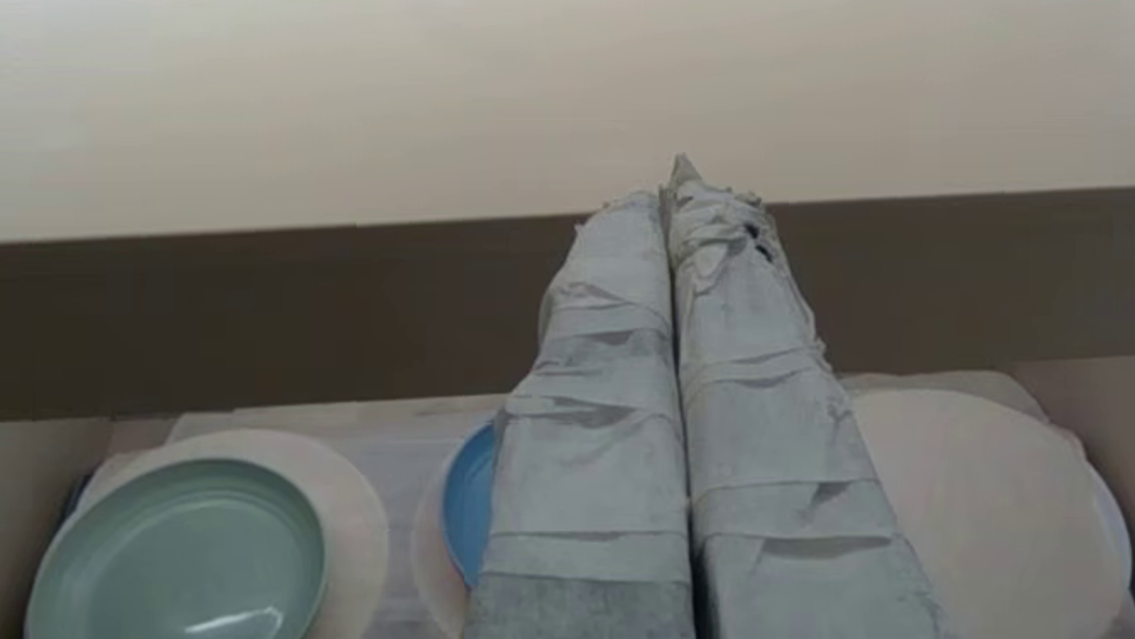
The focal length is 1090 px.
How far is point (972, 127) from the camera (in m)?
0.41
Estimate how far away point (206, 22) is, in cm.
47.3
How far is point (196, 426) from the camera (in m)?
0.83
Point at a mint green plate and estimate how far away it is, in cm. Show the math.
Location: (178, 589)
Endpoints: (32, 595), (321, 595)
Size in pixels = 321 - 32 = 289 px
True size ≈ 18.7 cm
Depth = focal length × true size / size in pixels = 1090 × 18.7 / 289 = 70.5 cm
